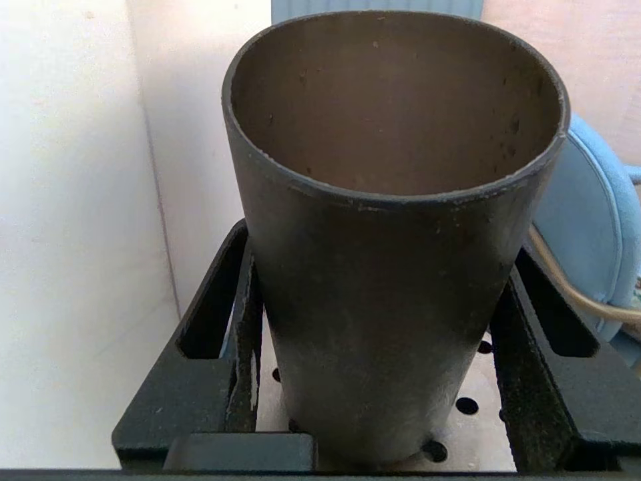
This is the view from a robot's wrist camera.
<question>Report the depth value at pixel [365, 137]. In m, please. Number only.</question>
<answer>0.146</answer>
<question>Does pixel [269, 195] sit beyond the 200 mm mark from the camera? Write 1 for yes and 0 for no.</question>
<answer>0</answer>
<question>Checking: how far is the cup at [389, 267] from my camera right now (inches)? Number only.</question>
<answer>3.2</answer>
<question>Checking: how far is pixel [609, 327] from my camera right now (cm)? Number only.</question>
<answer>60.6</answer>
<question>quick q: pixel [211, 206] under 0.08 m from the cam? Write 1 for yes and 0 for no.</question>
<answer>0</answer>
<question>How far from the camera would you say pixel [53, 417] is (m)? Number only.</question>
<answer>0.133</answer>
